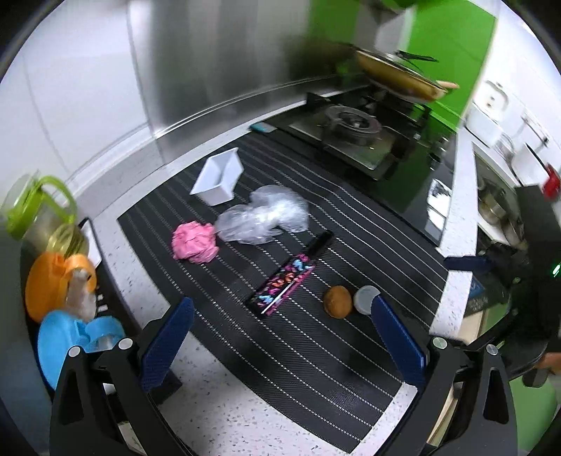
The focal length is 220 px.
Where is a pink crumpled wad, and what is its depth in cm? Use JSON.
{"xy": [194, 242], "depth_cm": 21.2}
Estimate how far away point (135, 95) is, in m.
0.209
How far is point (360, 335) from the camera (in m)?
0.206
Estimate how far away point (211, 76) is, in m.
0.288
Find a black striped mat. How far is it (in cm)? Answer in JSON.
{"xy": [315, 350], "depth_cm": 19.6}
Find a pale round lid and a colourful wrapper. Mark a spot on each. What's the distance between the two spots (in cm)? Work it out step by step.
Pale round lid: at (365, 300), depth ≈ 21.9 cm
Colourful wrapper: at (282, 285), depth ≈ 21.0 cm
Offset in the image plane ≈ 9.4 cm
Depth offset = 21.9 - 21.0 = 0.9 cm
Straight-line distance = √(offset in the image plane² + depth offset²) = √(9.4² + 0.9²) = 9.4 cm
